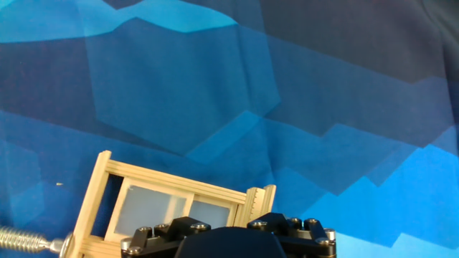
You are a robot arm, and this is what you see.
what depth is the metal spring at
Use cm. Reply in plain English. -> Roughly 23.6 centimetres from the viewpoint.
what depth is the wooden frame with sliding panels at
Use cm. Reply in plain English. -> Its depth is about 28.5 centimetres.
